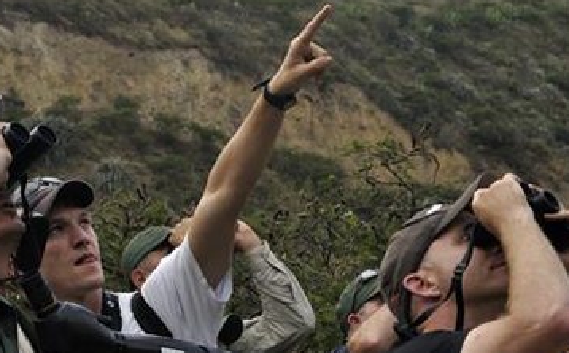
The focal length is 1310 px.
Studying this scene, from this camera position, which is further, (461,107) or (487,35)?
(487,35)

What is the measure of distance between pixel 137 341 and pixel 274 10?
102 feet

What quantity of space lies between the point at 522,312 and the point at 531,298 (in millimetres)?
30

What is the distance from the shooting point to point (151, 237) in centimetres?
423

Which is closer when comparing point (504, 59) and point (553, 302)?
point (553, 302)

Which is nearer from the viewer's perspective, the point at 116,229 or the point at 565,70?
the point at 116,229

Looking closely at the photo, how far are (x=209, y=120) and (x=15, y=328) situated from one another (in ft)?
77.3

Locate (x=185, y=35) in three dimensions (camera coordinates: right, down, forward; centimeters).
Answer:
(-216, -307, 2870)

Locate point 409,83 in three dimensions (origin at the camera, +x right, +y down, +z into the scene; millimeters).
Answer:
(2907, -2167, 30518)

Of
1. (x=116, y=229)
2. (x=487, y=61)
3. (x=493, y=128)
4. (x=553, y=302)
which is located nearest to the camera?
(x=553, y=302)

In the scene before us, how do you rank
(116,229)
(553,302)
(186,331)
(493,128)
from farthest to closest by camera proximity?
1. (493,128)
2. (116,229)
3. (186,331)
4. (553,302)

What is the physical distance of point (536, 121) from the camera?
30218mm

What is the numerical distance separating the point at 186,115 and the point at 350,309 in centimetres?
2210

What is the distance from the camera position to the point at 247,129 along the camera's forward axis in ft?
10.1

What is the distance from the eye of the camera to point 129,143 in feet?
78.1

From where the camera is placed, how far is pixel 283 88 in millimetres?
3016

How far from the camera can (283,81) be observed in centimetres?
302

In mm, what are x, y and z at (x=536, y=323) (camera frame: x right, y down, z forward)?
(413, 241, 2142)

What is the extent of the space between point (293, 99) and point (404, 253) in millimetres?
735

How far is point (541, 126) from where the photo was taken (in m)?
29.9

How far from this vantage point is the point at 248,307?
7924mm

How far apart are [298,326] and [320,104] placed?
23.9 metres

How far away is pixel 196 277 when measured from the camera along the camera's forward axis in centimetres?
319
